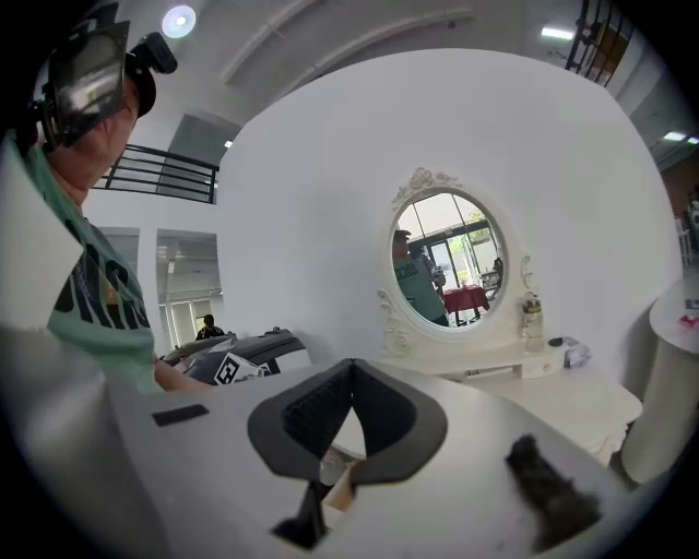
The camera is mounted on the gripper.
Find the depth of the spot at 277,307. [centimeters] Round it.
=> About 110 cm.
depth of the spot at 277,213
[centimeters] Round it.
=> About 107 cm.
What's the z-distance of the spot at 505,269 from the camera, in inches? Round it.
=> About 19 in.
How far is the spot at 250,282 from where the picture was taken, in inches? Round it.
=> About 51 in.
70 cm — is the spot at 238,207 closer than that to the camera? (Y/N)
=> N.
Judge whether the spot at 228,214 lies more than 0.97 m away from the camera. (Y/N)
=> Y.
